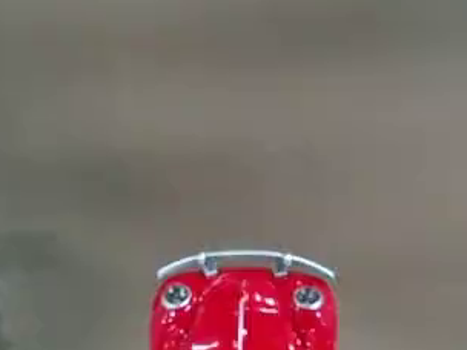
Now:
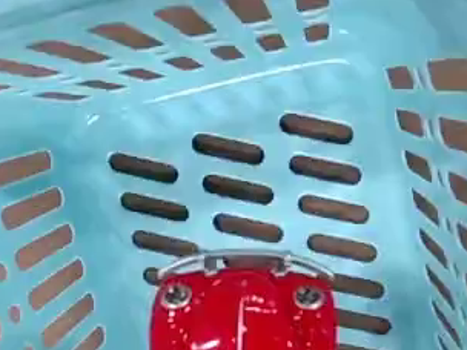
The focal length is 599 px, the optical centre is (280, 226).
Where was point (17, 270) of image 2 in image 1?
out of view
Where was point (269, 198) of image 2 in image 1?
out of view
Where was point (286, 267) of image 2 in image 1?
moved
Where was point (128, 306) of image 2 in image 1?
out of view
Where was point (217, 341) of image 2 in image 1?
moved
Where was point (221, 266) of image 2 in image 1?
moved
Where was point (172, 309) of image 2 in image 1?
moved
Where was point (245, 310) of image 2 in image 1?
moved
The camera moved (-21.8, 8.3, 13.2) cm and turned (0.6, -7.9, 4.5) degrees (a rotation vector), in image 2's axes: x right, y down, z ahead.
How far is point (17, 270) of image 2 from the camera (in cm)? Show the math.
Match in image 1: out of view, so can't triangulate
Depth ≈ 25.9 cm
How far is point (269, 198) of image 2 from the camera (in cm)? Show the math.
Match in image 1: out of view, so can't triangulate
Depth ≈ 31.9 cm
